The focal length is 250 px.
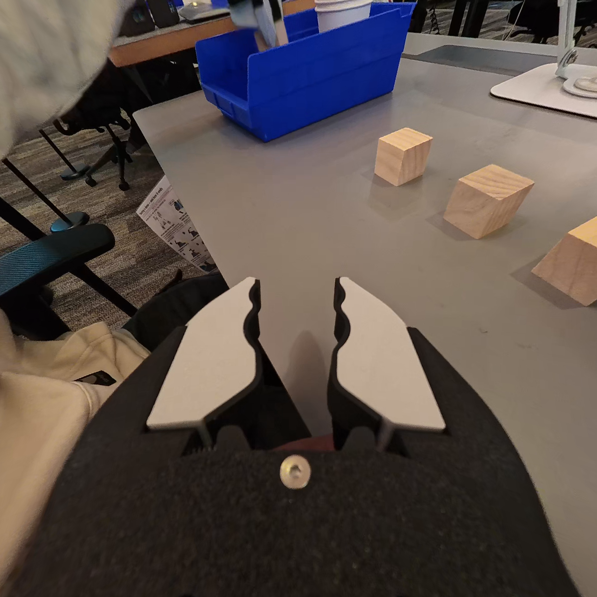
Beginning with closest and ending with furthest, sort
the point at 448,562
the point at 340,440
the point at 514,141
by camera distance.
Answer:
the point at 448,562
the point at 340,440
the point at 514,141

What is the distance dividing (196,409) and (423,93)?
57.7 cm

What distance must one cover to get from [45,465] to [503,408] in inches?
11.85

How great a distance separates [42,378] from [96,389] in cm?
4.8

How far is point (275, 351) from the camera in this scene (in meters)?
0.18

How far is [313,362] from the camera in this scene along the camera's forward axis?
17.4cm

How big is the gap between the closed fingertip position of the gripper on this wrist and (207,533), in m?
0.11

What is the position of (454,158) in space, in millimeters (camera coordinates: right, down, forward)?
(187, -167, 299)

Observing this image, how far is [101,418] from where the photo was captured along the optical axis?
6.2 centimetres

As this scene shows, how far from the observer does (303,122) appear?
1.312 ft

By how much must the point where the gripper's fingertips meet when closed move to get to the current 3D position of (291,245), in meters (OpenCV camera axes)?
(-0.006, -0.042, 0.102)

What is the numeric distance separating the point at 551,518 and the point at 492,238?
0.628ft

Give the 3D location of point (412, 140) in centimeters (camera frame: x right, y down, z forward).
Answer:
(11.8, -16.3, 25.9)

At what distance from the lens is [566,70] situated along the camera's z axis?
38.0cm

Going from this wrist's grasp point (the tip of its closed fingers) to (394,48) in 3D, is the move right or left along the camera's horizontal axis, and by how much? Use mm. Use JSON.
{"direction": "right", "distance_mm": 152}

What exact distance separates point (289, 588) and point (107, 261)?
1811 millimetres

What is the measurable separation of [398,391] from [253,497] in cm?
4.4

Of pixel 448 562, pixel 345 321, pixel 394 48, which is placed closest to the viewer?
pixel 448 562

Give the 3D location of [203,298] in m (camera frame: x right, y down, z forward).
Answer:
(-0.151, 0.001, 0.399)

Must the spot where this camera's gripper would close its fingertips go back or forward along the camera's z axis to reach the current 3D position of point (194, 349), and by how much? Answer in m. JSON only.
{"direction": "back", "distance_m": 0.062}

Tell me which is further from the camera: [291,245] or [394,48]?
[394,48]

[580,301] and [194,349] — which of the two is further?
[580,301]

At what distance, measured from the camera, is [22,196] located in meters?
2.13

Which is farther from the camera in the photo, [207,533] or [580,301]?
[580,301]

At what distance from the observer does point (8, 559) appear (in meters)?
0.15

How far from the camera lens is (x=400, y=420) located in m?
0.06

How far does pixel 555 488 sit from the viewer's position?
0.12m
